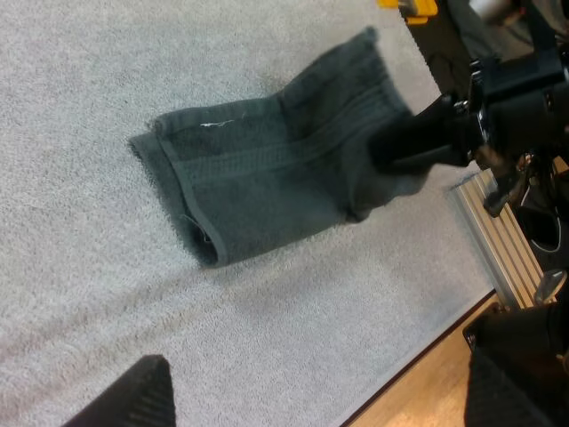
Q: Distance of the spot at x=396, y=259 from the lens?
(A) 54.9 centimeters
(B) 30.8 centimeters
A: (A)
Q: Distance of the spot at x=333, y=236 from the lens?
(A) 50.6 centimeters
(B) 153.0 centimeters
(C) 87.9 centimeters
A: (A)
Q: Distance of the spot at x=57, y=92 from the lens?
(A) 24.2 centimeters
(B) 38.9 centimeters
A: (B)
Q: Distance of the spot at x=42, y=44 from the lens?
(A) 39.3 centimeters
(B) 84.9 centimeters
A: (A)
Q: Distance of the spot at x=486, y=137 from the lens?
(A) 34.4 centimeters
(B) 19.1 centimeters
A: (A)
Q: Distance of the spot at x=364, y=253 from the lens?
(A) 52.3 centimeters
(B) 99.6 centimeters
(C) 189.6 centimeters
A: (A)
